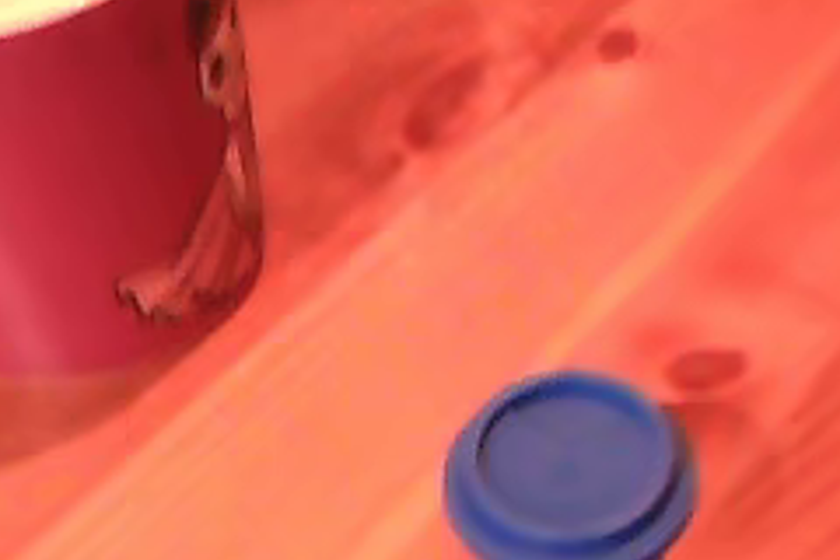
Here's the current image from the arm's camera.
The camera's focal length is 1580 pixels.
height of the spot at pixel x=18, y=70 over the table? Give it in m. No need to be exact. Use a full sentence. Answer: The spot at pixel x=18, y=70 is 0.07m above the table.
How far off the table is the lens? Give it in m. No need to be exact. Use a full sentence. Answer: The camera is 0.21m above the table.
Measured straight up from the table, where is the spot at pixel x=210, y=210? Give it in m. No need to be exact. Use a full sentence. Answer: Measured up from the table, the spot at pixel x=210, y=210 is at 0.03m.
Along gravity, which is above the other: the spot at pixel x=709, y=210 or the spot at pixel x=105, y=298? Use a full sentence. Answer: The one that's higher is the spot at pixel x=105, y=298.
